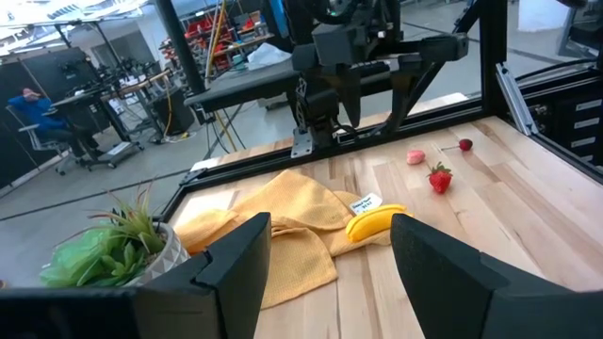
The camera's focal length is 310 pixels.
**Nearer to camera: the point at (277, 322), or the point at (117, 89)? Answer in a sentence.**
I'd say the point at (277, 322).

**What's the camera depth reading for the point at (260, 271)? I need it in meters. Tell me briefly.**
Approximately 0.09 m.

**The point at (128, 153) closer than 7.5 m to the lens?**
Yes

**what depth is the point at (51, 58) at
I need it in meters. Answer in a sentence.**
That's 3.64 m.

**Work out how far the point at (84, 54) is from the camera's viewpoint. I need it in meters. Tell me briefly.**
About 3.81 m from the camera.

